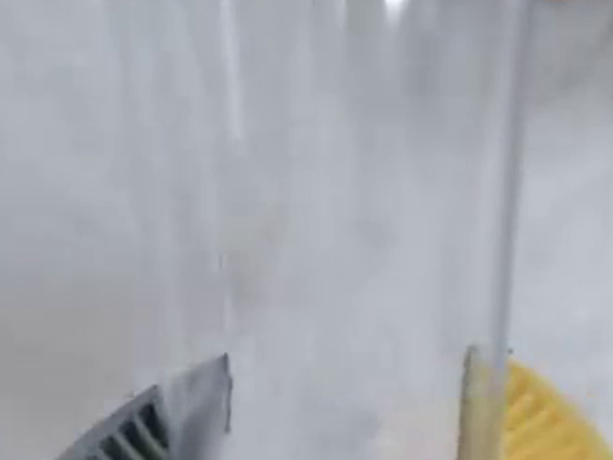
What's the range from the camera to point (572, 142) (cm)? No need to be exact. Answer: 20 cm.
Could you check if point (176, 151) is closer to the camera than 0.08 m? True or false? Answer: False.
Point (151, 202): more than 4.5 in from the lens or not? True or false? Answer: True.
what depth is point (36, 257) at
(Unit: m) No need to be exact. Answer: 0.20 m.
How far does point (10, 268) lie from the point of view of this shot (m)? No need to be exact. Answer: 0.20 m.
